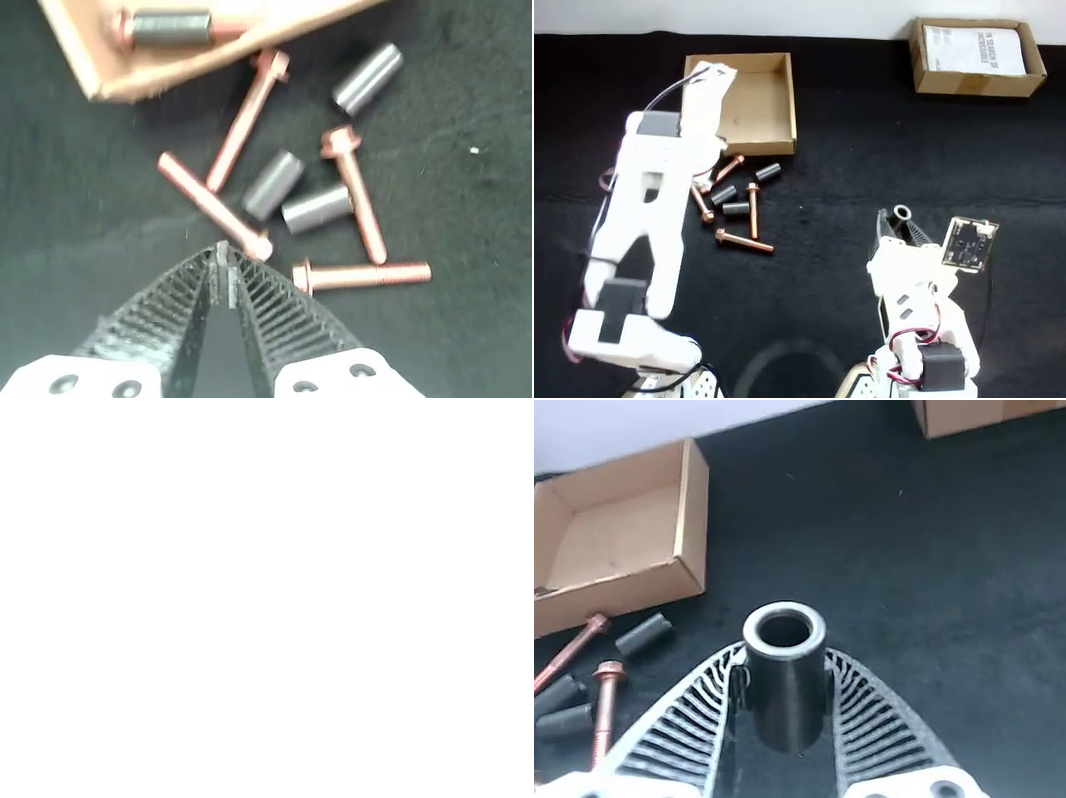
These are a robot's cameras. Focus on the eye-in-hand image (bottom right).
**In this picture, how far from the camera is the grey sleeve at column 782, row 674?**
around 0.103 m

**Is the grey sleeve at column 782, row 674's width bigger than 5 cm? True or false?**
false

